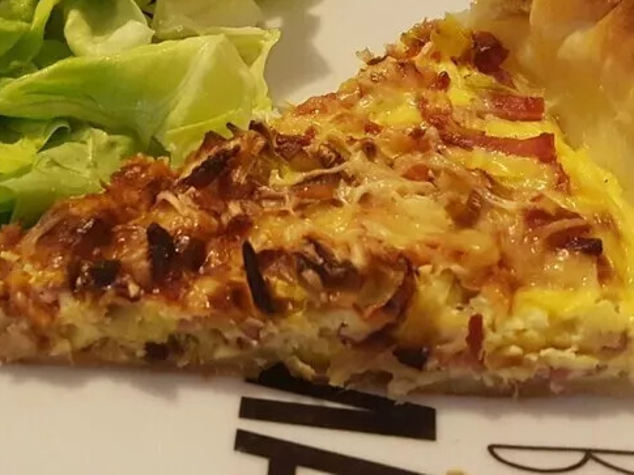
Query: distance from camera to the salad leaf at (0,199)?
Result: 0.362 m.
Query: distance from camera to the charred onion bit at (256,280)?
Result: 0.335 m.
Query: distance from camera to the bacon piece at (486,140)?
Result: 0.363 m.
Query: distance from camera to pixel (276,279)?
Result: 0.340 m.
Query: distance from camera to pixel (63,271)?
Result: 0.343 m.
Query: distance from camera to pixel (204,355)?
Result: 0.344 m.
